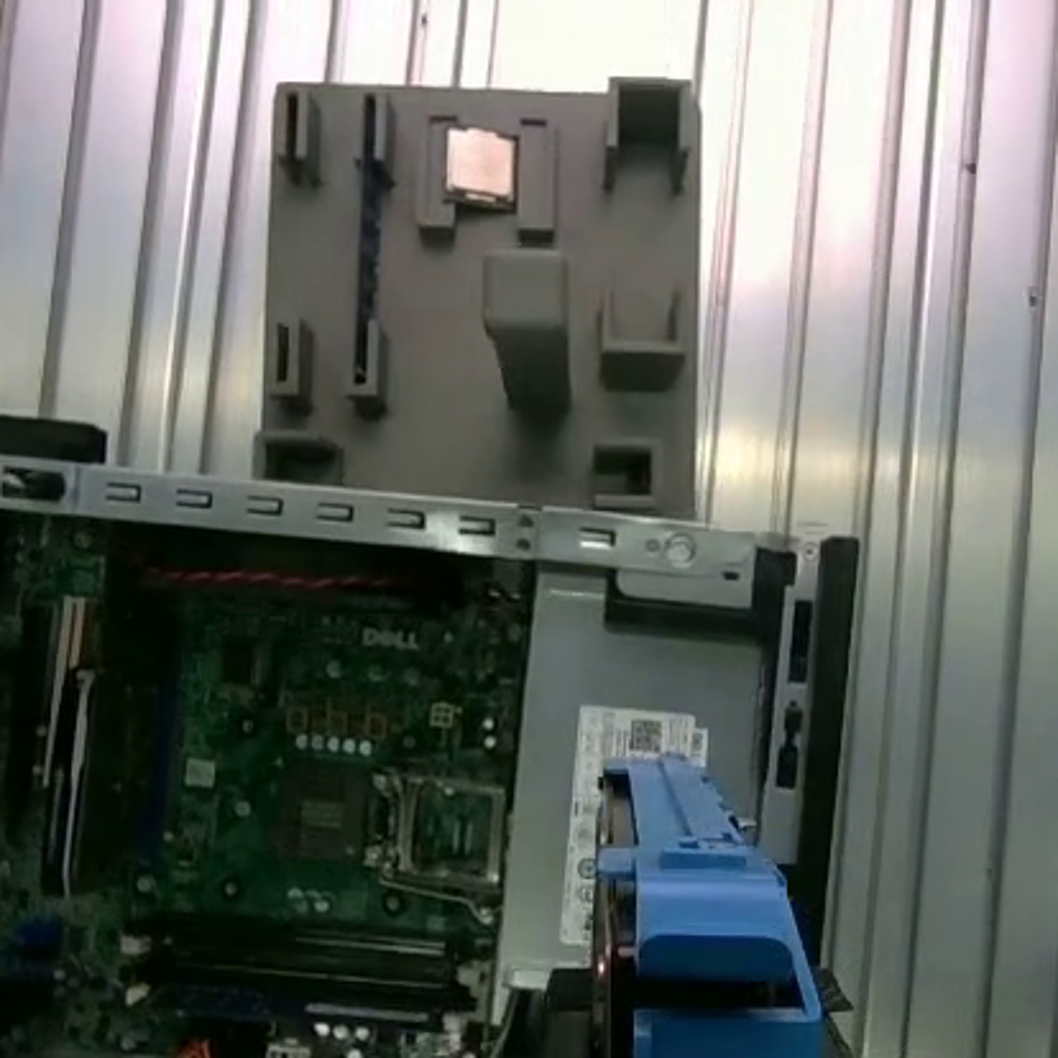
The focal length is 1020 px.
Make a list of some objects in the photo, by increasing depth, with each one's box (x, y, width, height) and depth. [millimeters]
- silver CPU chip: [445, 128, 71, 79], 482 mm
- gray parts holder tray: [256, 79, 442, 437], 487 mm

